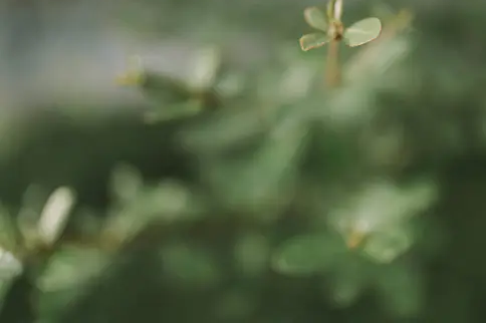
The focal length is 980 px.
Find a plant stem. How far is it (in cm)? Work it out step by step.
Position in the image: (333, 64)
Edge pixels: (333, 39), (333, 86)
Size in pixels = 86 - 39 = 47 px
Actual size ~ 1.5 cm
Distance = focal length * actual size / size in pixels = 980 * 1.5 / 47 = 31.3 cm
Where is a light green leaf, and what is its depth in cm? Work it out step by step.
Position in the image: (308, 254)
Edge pixels: (272, 263), (343, 246)
Size in pixels = sqrt((343 - 272)**2 + (263 - 246)**2) = 73 px
Actual size ~ 2.3 cm
Distance = focal length * actual size / size in pixels = 980 * 2.3 / 73 = 30.9 cm
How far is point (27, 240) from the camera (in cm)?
31.1
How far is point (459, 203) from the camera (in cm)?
40.0
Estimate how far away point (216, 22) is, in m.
0.44
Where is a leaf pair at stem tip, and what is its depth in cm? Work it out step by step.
Position in the image: (336, 27)
Edge pixels: (305, 21), (381, 29)
Size in pixels = sqrt((381 - 305)**2 + (29 - 21)**2) = 76 px
Actual size ~ 2.0 cm
Distance = focal length * actual size / size in pixels = 980 * 2.0 / 76 = 25.8 cm
